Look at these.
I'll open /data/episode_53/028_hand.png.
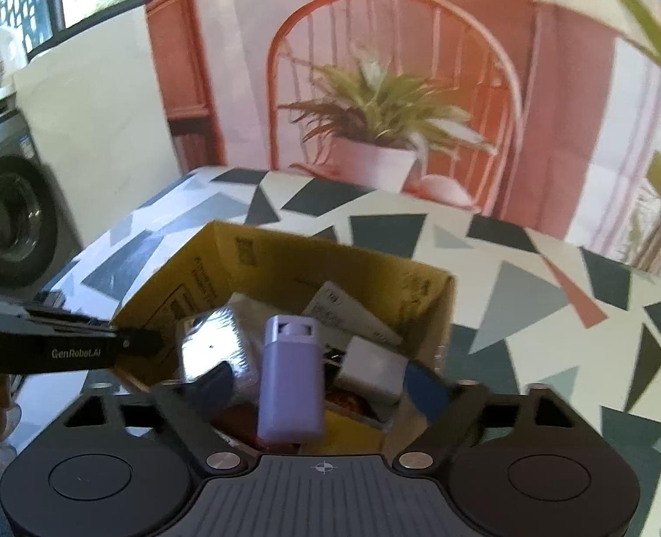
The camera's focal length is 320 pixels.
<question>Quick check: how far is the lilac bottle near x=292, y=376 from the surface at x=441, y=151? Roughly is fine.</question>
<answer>397mm</answer>
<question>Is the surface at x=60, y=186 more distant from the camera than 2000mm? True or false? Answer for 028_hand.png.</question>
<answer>false</answer>
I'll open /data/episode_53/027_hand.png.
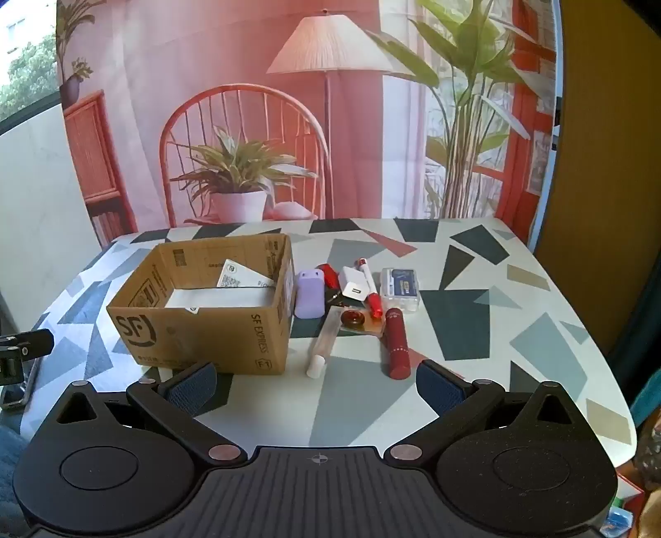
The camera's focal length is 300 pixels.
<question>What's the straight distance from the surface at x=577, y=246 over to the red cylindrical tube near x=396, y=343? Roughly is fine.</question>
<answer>526mm</answer>
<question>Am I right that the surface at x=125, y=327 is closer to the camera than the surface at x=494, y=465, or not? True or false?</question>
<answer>false</answer>
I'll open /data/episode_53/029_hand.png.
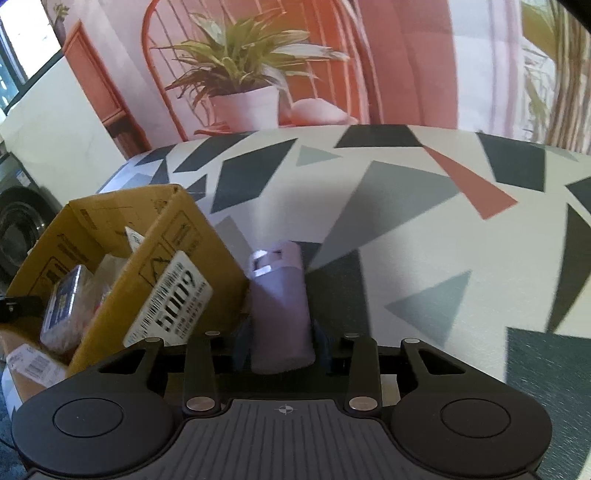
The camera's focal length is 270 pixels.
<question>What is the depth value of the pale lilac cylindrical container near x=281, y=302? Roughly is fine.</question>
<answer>137mm</answer>
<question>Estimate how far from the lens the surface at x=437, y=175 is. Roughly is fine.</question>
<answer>243mm</answer>
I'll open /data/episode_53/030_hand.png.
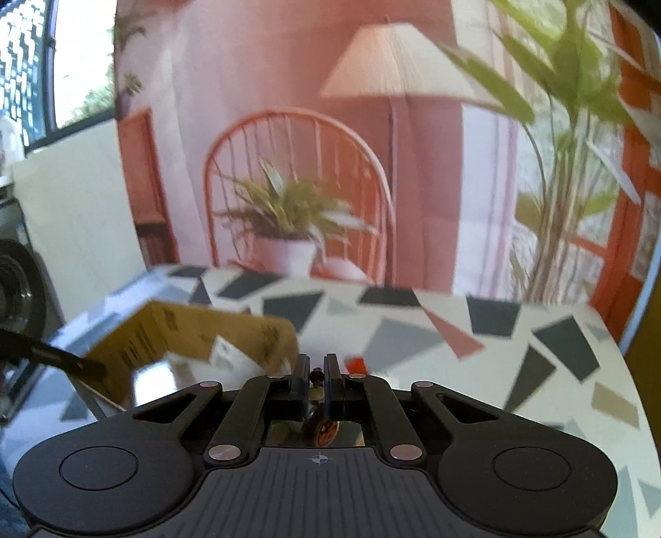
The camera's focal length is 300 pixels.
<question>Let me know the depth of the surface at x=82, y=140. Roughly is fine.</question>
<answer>965mm</answer>
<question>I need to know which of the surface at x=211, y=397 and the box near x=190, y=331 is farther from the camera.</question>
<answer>the box near x=190, y=331</answer>
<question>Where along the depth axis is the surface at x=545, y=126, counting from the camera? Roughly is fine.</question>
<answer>319mm</answer>
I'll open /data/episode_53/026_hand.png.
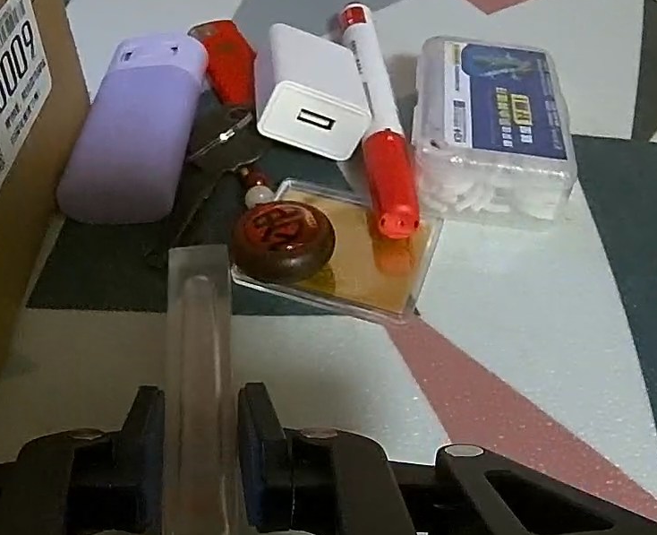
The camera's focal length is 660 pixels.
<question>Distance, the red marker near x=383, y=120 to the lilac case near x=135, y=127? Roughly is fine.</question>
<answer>89mm</answer>
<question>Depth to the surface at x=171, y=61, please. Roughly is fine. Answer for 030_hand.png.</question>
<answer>507mm</answer>
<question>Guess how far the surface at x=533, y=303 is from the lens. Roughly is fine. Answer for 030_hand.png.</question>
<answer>460mm</answer>
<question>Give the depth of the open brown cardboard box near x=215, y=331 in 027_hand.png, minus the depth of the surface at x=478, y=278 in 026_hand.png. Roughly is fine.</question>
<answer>100mm</answer>
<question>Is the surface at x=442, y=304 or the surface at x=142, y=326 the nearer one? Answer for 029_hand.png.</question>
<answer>the surface at x=142, y=326</answer>
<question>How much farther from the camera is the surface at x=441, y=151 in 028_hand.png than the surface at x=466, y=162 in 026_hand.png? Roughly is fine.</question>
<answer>239mm</answer>
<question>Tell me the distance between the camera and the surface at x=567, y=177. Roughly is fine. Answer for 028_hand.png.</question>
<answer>366mm</answer>
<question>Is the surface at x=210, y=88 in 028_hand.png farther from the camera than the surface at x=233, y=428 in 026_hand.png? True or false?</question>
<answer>true</answer>
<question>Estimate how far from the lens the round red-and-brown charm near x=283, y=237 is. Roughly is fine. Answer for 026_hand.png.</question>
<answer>198mm</answer>
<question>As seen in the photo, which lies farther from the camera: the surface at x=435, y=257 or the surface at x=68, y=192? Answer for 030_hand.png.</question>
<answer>the surface at x=68, y=192</answer>
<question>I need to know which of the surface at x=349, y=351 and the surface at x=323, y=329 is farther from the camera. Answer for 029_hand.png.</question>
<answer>the surface at x=323, y=329</answer>
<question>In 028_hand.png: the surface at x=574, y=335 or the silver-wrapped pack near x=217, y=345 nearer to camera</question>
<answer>the silver-wrapped pack near x=217, y=345</answer>
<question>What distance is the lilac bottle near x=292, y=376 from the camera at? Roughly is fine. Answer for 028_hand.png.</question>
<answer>201mm</answer>
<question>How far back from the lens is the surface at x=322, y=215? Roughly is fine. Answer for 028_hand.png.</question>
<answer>472mm</answer>
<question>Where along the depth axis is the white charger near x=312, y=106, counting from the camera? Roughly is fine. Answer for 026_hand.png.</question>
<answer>228mm</answer>
